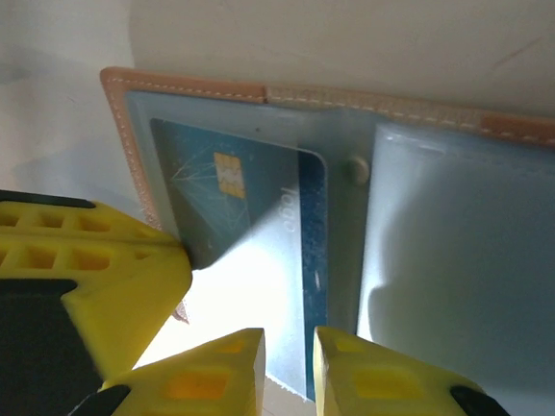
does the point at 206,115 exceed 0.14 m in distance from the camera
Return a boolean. false
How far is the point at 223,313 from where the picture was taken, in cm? 13.1 cm
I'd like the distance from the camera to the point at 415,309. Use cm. 8.5 cm
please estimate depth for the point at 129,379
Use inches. 2.6 in
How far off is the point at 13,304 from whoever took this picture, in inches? 3.3 in
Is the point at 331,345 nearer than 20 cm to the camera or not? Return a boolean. true
